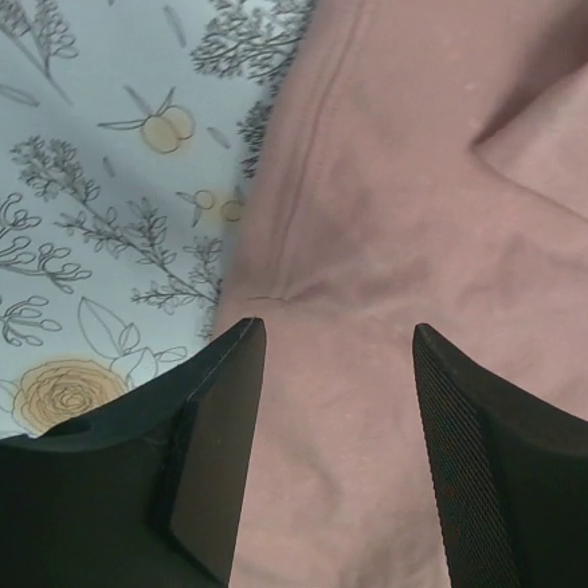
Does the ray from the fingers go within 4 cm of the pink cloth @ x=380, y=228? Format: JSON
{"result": true}
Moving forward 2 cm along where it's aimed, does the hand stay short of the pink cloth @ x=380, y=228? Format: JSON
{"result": true}
